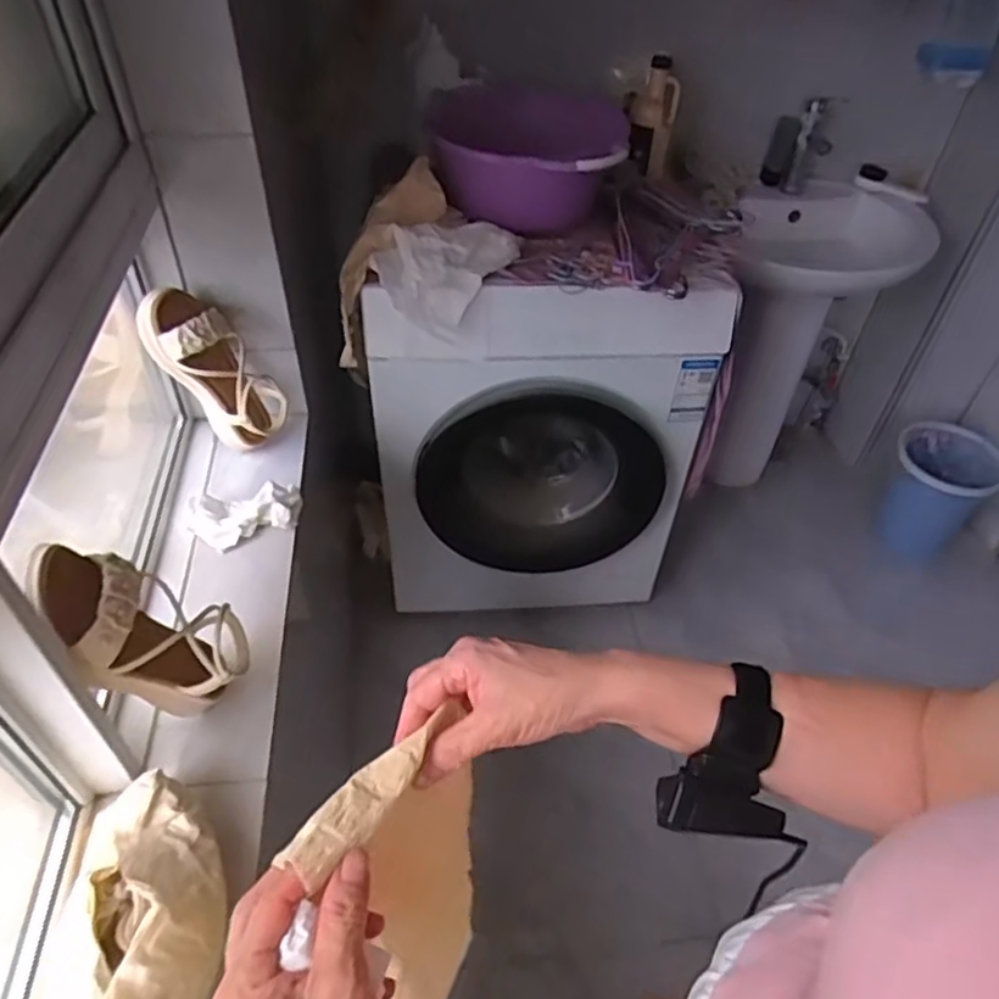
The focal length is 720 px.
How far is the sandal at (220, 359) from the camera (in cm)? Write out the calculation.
Opposite edges: (150, 292), (273, 437)
Physical size ~ 26.4 cm
Size in the image = sqrt((273 - 150)**2 + (437 - 292)**2) = 190 px
Distance = focal length * physical size / size in the image = 720 * 26.4 / 190 = 100.0 cm
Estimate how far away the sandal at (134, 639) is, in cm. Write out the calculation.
Opposite edges: (26, 577), (245, 673)
Physical size ~ 22.9 cm
Size in the image = sqrt((245 - 26)**2 + (673 - 577)**2) = 239 px
Distance = focal length * physical size / size in the image = 720 * 22.9 / 239 = 69.0 cm
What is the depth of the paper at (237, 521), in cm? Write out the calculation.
Opposite edges: (188, 528), (301, 506)
Physical size ~ 15.4 cm
Size in the image = sqrt((301 - 188)**2 + (528 - 506)**2) = 115 px
Distance = focal length * physical size / size in the image = 720 * 15.4 / 115 = 96.4 cm
